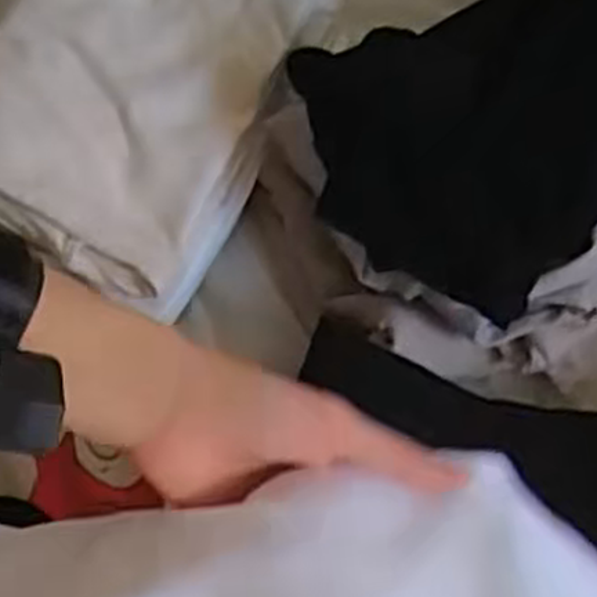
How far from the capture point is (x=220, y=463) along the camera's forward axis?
0.411m

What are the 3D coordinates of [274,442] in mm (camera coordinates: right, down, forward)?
(-10, 54, 408)

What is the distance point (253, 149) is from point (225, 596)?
0.923ft

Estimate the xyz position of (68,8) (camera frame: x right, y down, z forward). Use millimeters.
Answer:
(-124, -155, 556)

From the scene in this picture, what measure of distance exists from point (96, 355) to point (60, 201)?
0.172m

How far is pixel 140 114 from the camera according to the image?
547mm

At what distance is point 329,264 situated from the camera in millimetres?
623

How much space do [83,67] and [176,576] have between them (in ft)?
0.955

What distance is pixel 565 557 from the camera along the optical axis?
43.8 cm

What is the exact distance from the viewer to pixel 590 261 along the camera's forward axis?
0.536 metres

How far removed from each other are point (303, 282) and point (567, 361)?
0.502ft

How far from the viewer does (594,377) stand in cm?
60.1

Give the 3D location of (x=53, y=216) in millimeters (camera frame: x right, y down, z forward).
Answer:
(-123, -41, 524)

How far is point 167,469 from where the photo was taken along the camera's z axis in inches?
16.11

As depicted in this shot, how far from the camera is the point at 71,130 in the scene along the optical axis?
0.535 meters

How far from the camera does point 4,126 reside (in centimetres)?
52.4
